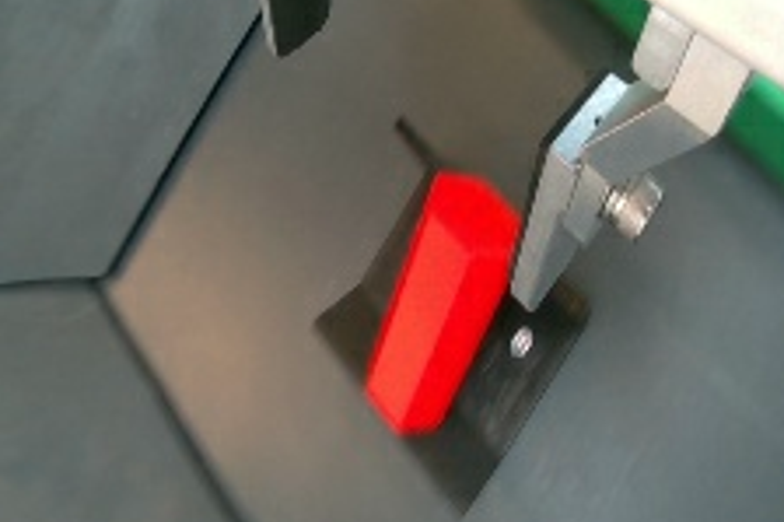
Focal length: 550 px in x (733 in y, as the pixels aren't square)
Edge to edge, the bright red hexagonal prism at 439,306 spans 49 mm.
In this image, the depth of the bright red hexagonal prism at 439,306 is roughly 258 mm.
